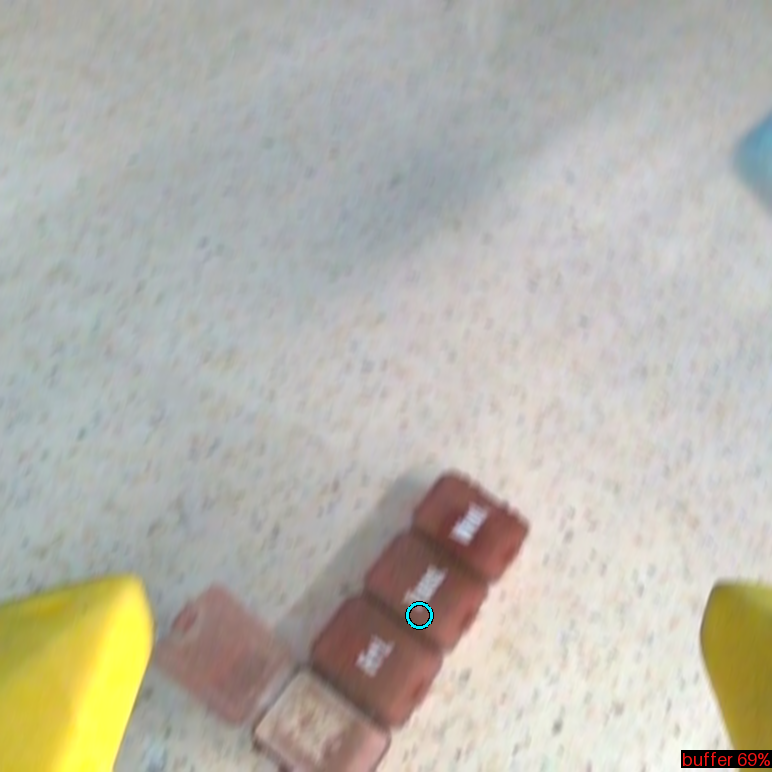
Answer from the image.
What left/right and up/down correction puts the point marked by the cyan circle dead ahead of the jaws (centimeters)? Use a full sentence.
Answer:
Getting the TCP in line with the point marked by the cyan circle takes 0 cm to the left and 9 cm down.
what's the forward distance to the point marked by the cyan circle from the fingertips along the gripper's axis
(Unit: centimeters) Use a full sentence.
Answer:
The gripper's remaining advance to be level with the point marked by the cyan circle is 9 cm.
